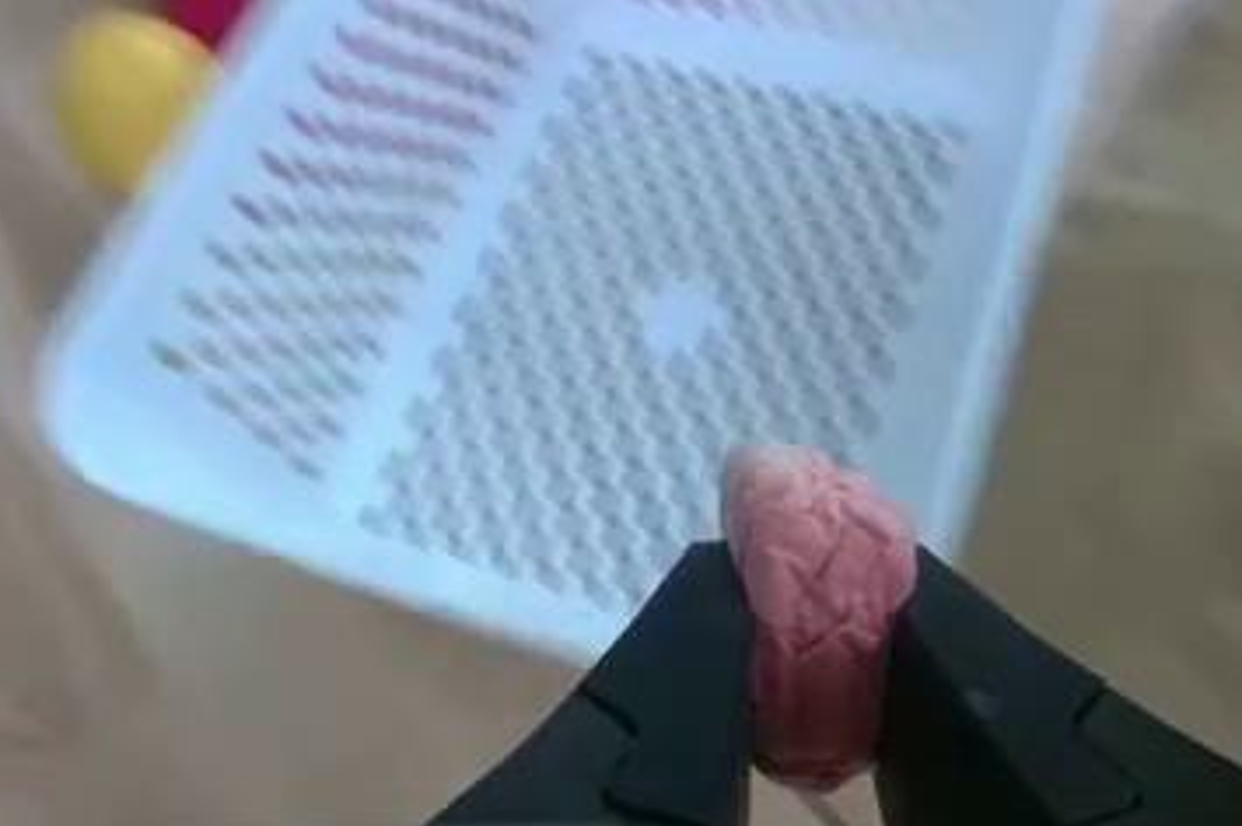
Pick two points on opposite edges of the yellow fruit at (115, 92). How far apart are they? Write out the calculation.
Physical span ≈ 4.1 cm
Opposite edges: (73, 155), (164, 22)
Span in pixels = √((164 − 73)² + (155 − 22)²) = 161 px
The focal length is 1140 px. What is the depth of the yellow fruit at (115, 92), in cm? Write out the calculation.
Depth = focal length × physical span ÷ span in pixels = 1140 × 4.1 ÷ 161 = 29.0 cm
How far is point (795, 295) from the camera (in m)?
0.275
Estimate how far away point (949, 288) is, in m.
0.272
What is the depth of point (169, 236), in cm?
20.1
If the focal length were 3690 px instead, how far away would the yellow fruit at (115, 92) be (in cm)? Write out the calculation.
Depth = focal length × physical span ÷ span in pixels = 3690 × 4.1 ÷ 161 = 94.0 cm
